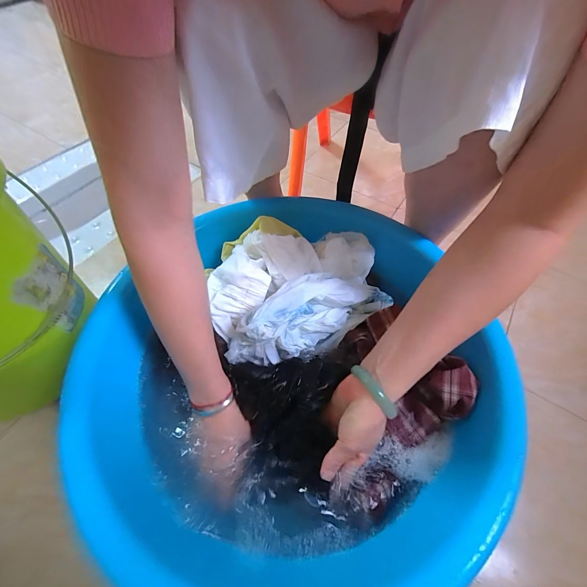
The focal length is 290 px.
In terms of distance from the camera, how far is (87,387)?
313mm

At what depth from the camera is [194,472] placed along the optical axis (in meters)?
0.326

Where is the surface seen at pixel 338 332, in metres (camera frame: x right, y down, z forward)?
(0.064, 0.055, 0.406)

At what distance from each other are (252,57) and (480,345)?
37.6 centimetres

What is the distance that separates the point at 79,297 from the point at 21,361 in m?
0.113

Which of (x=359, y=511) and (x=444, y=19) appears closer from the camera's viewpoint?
(x=444, y=19)

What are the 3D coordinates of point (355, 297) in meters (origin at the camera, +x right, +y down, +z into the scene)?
(0.083, 0.005, 0.381)

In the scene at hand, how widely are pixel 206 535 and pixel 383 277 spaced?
0.397 meters

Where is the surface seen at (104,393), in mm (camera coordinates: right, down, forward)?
(-217, 115, 329)

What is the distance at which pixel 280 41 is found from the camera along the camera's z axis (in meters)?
0.235

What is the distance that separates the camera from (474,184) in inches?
11.33

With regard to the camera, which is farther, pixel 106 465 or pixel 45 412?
pixel 45 412

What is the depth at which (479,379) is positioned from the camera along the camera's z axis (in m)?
0.328

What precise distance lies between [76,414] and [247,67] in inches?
14.39

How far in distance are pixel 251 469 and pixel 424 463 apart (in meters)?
0.201

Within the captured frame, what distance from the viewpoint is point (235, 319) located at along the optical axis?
0.402 metres

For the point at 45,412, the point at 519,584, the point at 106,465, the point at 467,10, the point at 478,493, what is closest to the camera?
the point at 467,10

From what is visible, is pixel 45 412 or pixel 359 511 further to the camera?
pixel 45 412

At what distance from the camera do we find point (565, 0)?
15.9cm

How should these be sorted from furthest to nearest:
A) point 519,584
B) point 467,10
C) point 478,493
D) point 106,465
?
1. point 519,584
2. point 106,465
3. point 478,493
4. point 467,10

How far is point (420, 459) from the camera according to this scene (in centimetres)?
33.5

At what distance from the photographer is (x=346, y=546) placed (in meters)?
0.297

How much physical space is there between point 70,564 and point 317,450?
33.8 centimetres
